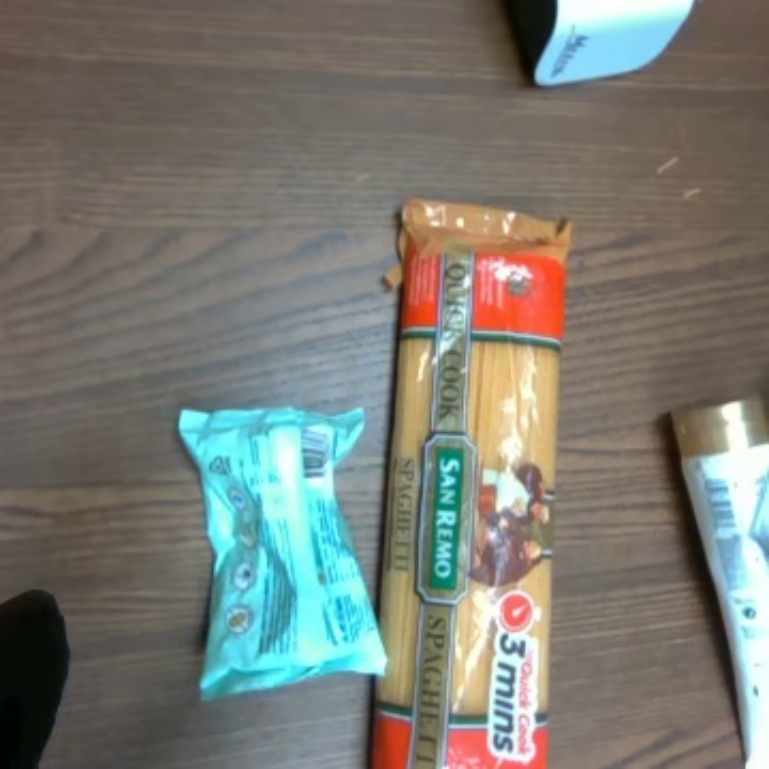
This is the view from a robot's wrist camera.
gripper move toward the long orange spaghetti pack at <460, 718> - Right: 0.020 m, down: 0.197 m, forward: 0.142 m
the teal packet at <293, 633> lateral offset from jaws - Left: 0.054 m
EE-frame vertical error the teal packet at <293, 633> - Down: 0.159 m
